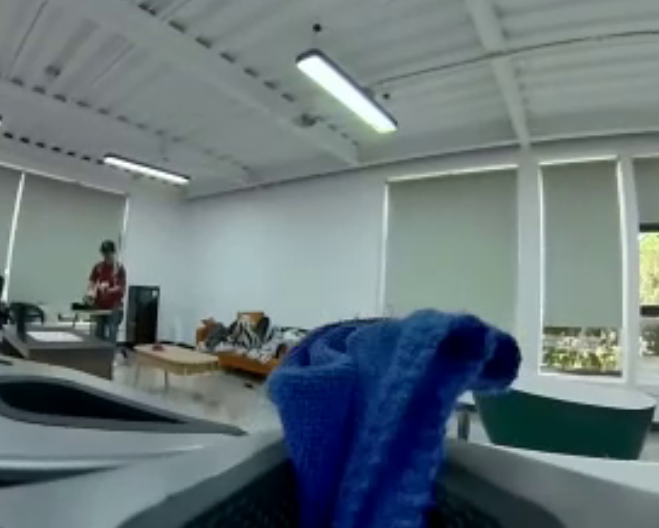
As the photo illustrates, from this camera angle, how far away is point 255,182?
16.313ft

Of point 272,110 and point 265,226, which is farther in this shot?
point 265,226

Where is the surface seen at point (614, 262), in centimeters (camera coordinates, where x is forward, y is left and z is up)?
(297.6, -272.2, -0.5)

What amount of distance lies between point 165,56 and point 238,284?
3.349 meters

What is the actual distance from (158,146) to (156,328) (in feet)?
9.374

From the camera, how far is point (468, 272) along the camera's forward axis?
3.757 meters

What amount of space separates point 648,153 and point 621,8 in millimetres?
1774

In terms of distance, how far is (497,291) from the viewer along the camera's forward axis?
3588 mm

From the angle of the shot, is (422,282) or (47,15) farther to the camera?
(422,282)

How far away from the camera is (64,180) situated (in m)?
4.609

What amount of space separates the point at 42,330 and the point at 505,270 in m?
3.932

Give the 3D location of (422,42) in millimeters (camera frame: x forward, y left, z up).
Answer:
(2331, -654, 1585)

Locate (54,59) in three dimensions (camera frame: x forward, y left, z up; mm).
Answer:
(2551, 2417, 1754)

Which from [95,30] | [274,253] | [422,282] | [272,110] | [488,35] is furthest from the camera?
[274,253]

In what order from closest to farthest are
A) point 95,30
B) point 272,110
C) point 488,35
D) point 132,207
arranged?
point 488,35 → point 95,30 → point 272,110 → point 132,207

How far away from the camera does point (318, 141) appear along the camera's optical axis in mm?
3682

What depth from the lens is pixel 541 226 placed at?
131.92 inches

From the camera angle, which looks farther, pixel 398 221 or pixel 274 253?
pixel 274 253

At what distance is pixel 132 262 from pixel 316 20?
4.686 metres

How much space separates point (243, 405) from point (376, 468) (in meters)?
3.736

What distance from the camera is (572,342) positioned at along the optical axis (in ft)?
10.495

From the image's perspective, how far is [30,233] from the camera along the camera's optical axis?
434.7 centimetres

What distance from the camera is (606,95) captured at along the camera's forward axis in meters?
2.540
